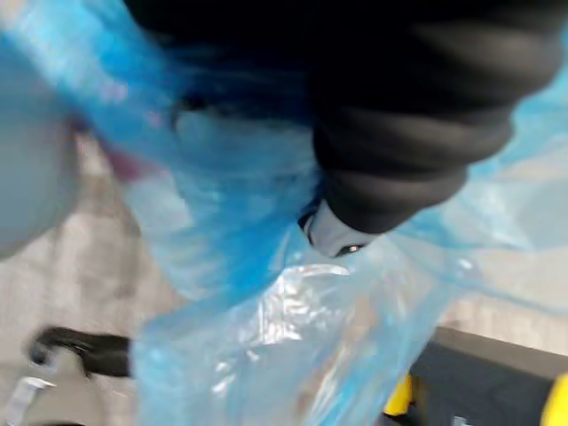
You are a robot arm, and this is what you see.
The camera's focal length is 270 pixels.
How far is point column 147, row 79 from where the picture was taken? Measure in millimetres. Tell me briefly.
The depth is 84 millimetres.
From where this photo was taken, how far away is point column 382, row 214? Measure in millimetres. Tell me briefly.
I'd say 71 millimetres.
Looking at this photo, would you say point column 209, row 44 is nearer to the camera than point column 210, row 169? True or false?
True.
